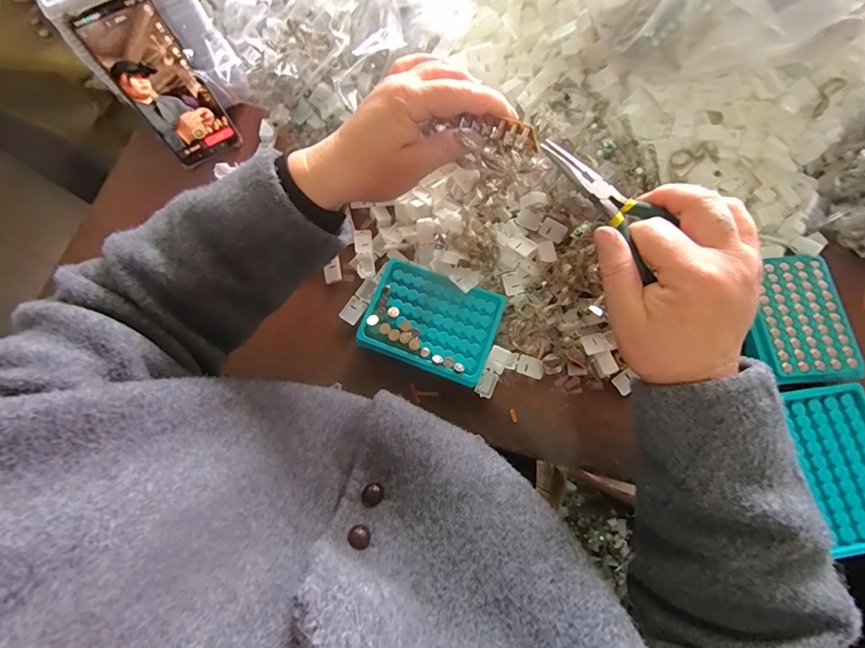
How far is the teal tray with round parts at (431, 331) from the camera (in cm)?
42.3
